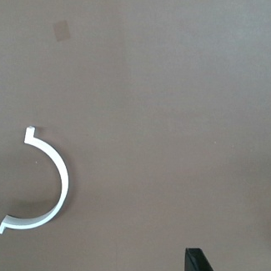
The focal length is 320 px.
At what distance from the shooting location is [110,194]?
0.562 metres

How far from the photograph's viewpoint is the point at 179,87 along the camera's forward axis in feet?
1.772

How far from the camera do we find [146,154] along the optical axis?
0.554 metres

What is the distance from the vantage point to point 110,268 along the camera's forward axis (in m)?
0.584

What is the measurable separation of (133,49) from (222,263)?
0.410 metres

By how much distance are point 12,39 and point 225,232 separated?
19.38 inches

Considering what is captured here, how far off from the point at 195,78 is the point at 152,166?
16.3cm

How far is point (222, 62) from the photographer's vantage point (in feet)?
1.763

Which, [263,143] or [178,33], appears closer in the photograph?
[178,33]

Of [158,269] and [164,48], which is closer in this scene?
[164,48]

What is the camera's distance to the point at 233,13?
1.727 feet

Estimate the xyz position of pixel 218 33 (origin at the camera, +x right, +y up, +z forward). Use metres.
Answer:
(0.133, 0.164, 0.530)

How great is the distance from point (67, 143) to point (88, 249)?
195 mm

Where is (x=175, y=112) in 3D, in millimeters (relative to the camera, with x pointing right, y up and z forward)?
(65, 38, 546)

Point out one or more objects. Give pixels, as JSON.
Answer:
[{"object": "white half ring", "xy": [64, 182]}]

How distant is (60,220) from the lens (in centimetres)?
56.5

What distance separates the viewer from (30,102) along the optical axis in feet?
1.741
